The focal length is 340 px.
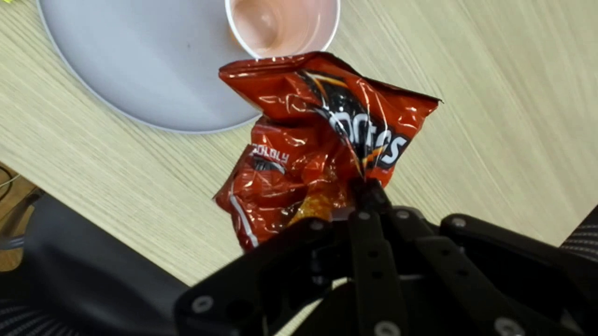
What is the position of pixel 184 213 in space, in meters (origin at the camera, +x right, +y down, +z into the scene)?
(-0.138, 0.054, 0.406)

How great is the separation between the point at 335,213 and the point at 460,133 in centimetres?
41.2

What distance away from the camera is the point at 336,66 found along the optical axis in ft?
0.516

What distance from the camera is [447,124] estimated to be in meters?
0.483

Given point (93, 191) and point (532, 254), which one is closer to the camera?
point (532, 254)

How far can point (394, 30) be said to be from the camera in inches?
16.64

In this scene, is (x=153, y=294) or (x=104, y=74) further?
(x=153, y=294)

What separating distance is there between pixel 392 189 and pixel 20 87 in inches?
17.33

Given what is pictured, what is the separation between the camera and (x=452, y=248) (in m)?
0.100

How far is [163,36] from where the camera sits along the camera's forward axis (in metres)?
0.347

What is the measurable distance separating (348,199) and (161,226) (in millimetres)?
310

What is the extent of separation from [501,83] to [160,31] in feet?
1.487

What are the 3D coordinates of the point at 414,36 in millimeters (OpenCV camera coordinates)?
(143, -167, 433)

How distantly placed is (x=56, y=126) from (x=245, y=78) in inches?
11.54

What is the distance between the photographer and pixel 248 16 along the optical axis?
364 millimetres

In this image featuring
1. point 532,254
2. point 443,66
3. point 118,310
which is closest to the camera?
point 532,254

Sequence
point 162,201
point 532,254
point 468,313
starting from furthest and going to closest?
point 162,201 > point 532,254 > point 468,313

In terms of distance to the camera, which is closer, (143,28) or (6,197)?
(143,28)

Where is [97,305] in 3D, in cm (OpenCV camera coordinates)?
(-35.9, 24.3, 60.5)

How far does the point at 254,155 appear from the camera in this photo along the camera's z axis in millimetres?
168

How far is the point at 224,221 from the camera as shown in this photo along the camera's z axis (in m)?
0.422

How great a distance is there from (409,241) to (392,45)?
1.222 ft

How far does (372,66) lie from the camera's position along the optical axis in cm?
42.7
